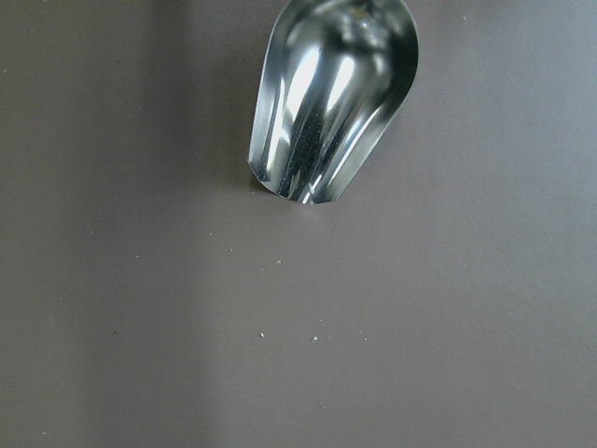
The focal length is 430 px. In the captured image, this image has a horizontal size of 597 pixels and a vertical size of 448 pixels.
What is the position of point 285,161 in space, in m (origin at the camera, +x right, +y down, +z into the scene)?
(-0.009, -0.042, 0.297)

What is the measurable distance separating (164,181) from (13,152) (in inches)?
4.18

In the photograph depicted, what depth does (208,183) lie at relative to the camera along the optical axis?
311 millimetres

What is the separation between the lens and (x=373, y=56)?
290mm

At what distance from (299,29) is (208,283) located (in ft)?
0.608

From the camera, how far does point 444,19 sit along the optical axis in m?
0.319

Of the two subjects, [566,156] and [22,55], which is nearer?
[22,55]

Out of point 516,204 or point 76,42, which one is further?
point 516,204

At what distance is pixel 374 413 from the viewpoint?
325 millimetres

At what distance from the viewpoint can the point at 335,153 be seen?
0.293m

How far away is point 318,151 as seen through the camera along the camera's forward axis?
29.6cm

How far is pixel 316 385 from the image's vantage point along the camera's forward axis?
0.321 metres

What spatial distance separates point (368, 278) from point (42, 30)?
0.292 m

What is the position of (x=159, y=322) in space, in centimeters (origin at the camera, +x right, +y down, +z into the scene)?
(-10.1, 7.2, 31.2)

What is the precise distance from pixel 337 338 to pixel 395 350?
1.80 inches

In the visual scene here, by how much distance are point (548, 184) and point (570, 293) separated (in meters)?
0.086

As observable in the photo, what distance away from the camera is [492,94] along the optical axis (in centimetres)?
32.3

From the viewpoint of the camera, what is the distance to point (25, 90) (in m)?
0.301

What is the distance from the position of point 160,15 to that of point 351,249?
216mm

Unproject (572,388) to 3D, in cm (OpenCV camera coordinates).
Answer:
(21.3, 13.0, 33.5)
